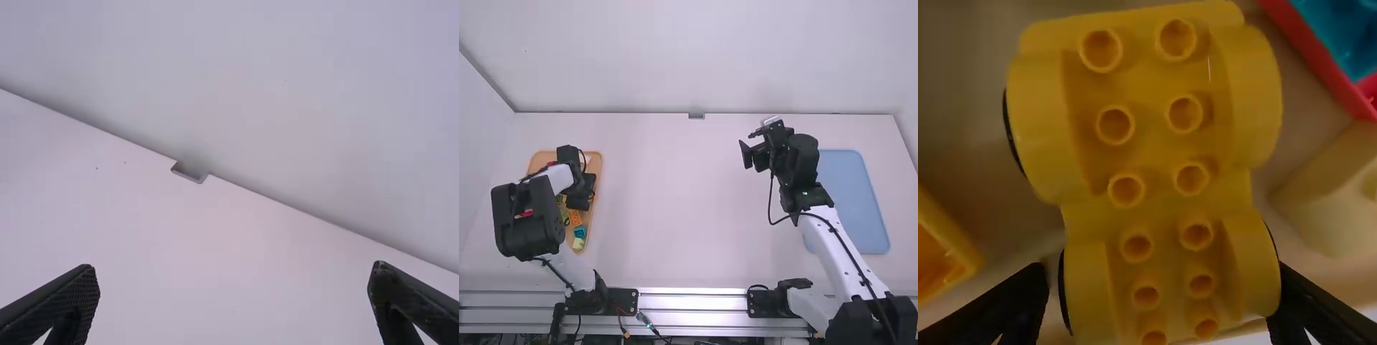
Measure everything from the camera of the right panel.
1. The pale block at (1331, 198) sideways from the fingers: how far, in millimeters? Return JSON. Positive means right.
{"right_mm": 55}
